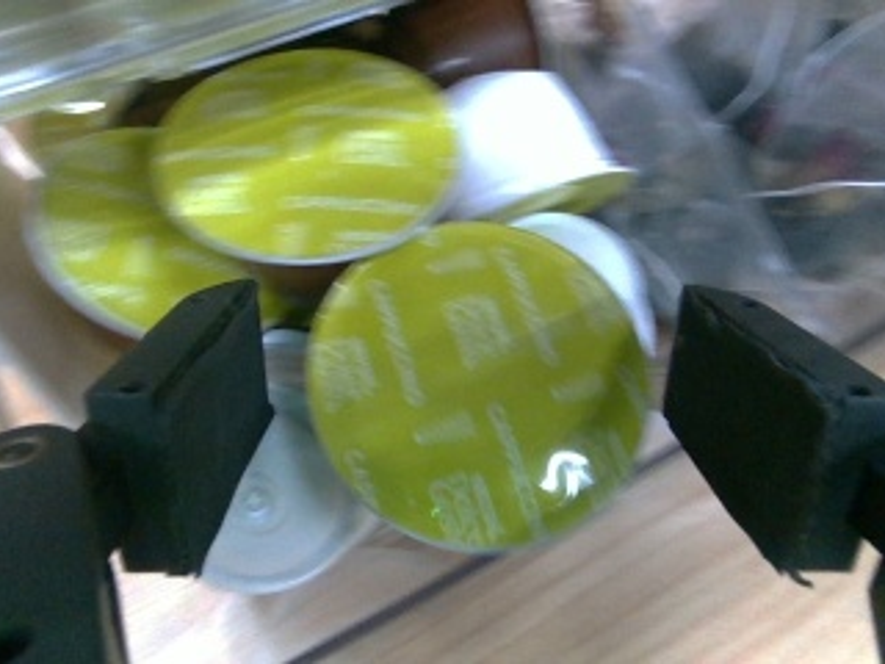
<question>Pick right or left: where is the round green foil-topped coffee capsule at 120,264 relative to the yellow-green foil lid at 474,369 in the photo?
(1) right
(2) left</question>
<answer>2</answer>
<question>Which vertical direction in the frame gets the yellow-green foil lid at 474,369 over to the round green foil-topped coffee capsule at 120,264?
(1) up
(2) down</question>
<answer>1</answer>
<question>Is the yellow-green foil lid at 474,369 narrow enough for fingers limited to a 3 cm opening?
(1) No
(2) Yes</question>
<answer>1</answer>
